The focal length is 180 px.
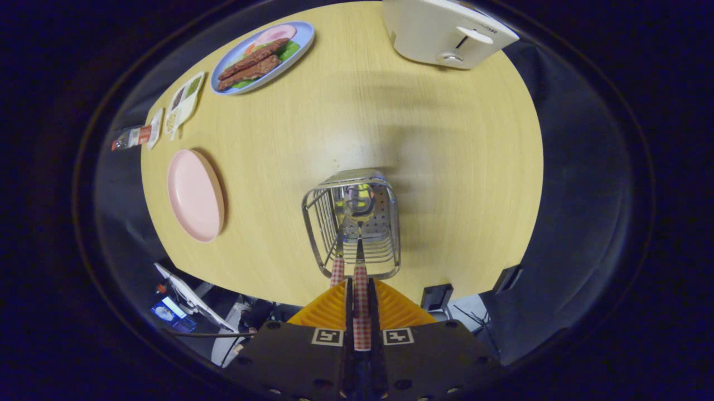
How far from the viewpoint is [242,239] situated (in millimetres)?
282

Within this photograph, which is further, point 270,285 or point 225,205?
point 270,285

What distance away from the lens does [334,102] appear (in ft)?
0.65

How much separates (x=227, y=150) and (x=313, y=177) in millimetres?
173

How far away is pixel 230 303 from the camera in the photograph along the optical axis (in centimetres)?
89.9

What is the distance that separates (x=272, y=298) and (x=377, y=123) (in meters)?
0.46

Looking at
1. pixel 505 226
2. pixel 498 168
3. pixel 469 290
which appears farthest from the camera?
pixel 469 290

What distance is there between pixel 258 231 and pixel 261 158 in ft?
0.47

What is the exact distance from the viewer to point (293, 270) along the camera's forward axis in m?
0.30

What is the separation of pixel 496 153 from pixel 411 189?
0.15m

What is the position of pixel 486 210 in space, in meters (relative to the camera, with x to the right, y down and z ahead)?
(0.195, 0.012, 0.233)

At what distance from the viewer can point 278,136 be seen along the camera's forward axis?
21.7 cm

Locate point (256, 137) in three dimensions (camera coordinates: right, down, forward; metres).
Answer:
(-0.159, -0.115, 0.218)

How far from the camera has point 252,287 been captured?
0.32 meters

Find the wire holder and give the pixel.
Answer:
(351, 226)

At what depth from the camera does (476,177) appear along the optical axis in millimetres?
218

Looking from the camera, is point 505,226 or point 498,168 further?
point 505,226

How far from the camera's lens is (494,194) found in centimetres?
22.4
